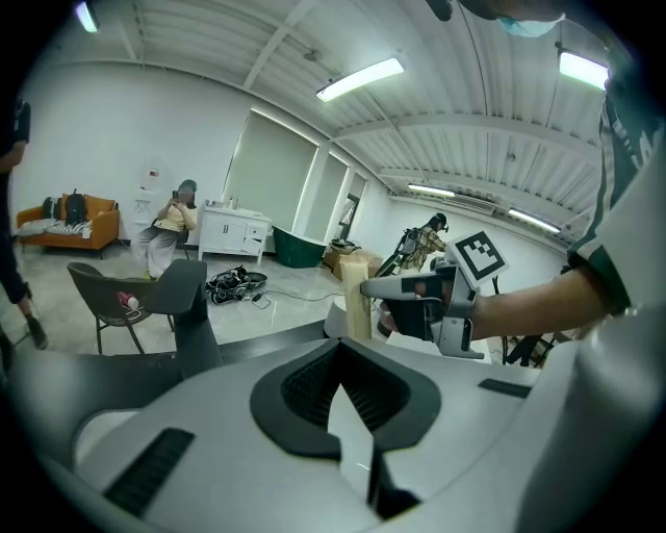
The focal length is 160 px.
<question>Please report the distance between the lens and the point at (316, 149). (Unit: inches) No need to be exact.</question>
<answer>116 in.</answer>
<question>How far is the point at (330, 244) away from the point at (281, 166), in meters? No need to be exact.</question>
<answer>1.94 m.</answer>
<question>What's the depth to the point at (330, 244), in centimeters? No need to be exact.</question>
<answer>360 cm.</answer>
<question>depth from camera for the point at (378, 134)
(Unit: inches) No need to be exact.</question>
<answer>95 in.</answer>
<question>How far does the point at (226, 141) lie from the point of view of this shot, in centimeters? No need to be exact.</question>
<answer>180 cm.</answer>
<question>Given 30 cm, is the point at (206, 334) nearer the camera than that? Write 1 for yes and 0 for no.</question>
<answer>1</answer>
